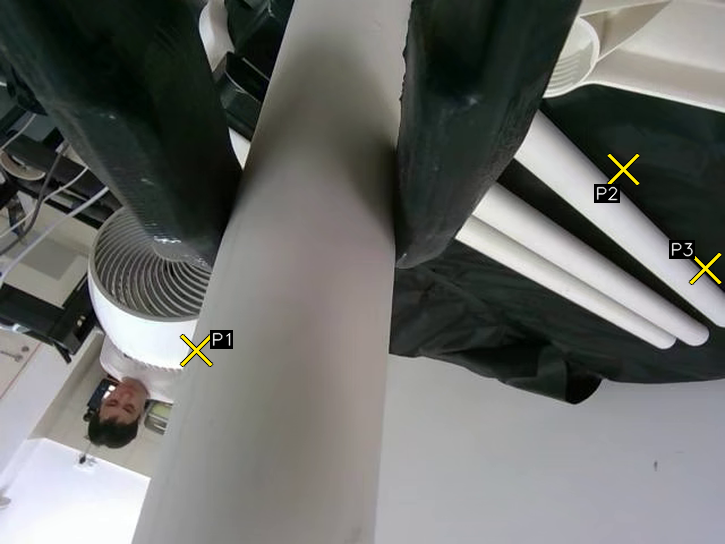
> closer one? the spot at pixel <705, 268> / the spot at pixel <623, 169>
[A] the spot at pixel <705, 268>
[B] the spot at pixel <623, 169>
[B]
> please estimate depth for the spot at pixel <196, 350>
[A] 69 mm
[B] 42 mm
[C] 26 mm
[A]
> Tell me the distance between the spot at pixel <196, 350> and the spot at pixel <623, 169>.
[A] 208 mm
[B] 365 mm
[B]
